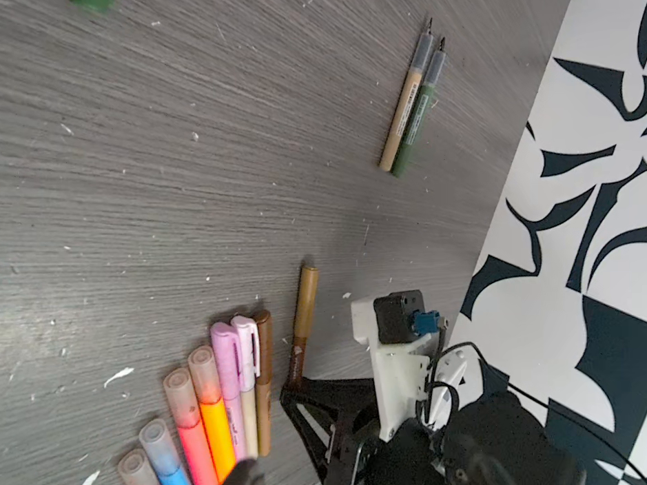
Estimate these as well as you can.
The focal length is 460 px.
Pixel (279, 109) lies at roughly 28.5 centimetres from the camera.
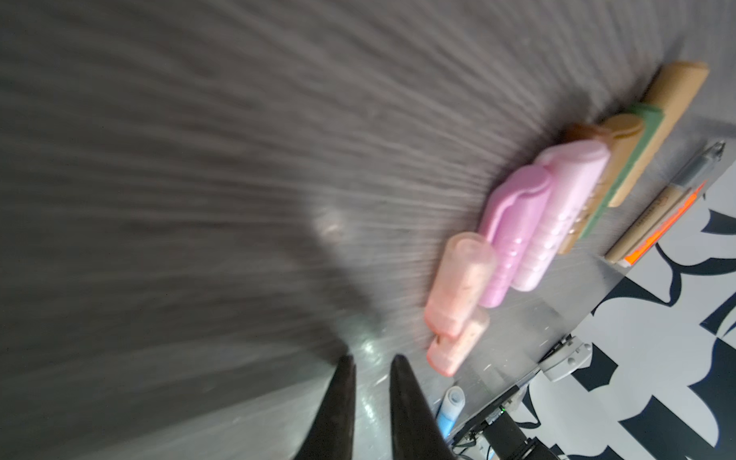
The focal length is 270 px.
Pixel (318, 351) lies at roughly 8.5 centimetres from the camera.
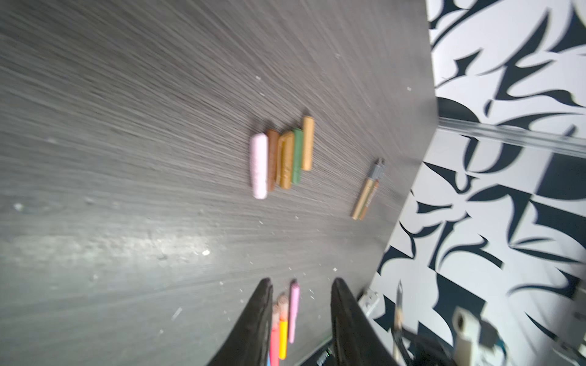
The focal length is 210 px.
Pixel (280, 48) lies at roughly 18.2 centimetres from the camera.
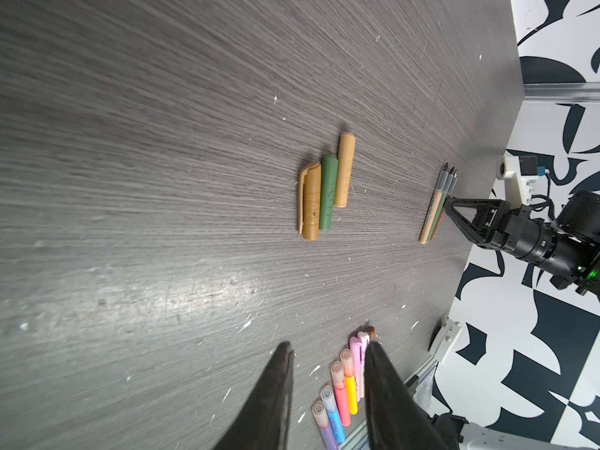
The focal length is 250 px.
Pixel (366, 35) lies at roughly 19.1 centimetres from the camera.
